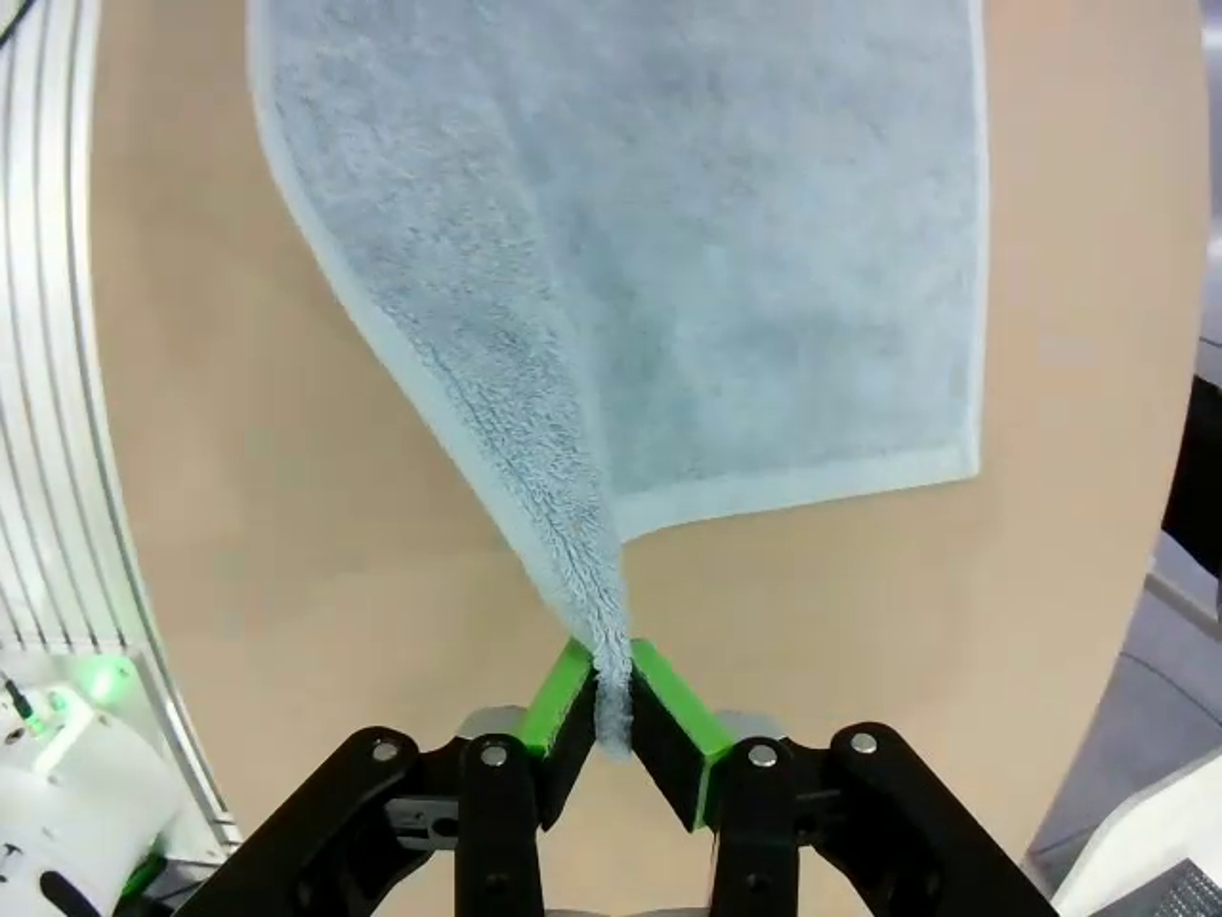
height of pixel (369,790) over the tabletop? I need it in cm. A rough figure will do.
19
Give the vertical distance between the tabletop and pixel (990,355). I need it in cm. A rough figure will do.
0
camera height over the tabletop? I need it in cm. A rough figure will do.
27
